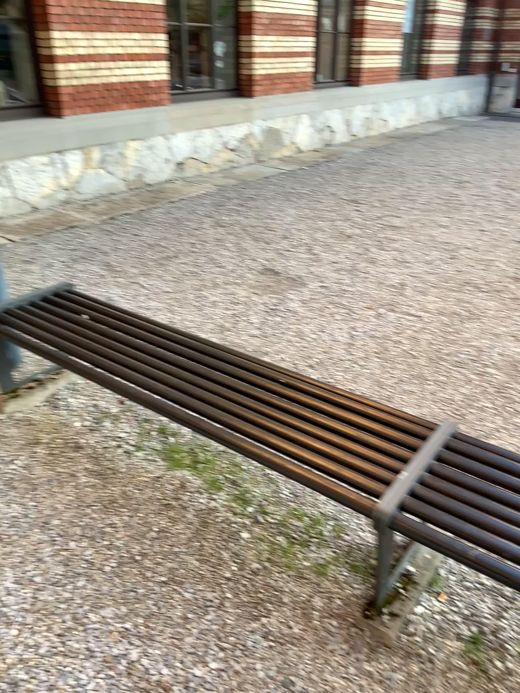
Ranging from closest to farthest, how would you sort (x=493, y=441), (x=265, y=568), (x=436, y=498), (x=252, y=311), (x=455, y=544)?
1. (x=455, y=544)
2. (x=436, y=498)
3. (x=265, y=568)
4. (x=493, y=441)
5. (x=252, y=311)

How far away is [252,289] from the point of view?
13.9 feet

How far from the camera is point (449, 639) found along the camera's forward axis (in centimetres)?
171

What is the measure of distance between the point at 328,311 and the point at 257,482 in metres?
1.80

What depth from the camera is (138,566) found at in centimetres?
196

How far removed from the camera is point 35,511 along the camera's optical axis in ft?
7.17

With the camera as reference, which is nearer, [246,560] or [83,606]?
[83,606]

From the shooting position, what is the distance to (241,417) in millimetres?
1902

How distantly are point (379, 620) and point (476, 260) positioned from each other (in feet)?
12.2

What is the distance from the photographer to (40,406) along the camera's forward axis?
2.82 meters

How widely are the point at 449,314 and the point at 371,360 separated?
2.96ft

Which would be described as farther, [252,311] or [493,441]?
[252,311]

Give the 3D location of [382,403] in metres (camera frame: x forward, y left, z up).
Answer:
(2.68, -0.57, -0.30)

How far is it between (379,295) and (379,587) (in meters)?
2.66

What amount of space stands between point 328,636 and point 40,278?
11.5ft

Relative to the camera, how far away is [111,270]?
4527mm

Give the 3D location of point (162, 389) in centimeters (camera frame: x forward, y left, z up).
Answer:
(204, 34, -18)

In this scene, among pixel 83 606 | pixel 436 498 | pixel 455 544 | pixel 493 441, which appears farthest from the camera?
pixel 493 441

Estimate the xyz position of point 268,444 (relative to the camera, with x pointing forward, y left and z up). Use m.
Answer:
(1.79, -0.03, -0.33)

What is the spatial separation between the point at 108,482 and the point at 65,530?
29cm

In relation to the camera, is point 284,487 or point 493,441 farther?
point 493,441

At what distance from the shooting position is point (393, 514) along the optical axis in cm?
154

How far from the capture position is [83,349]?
235cm
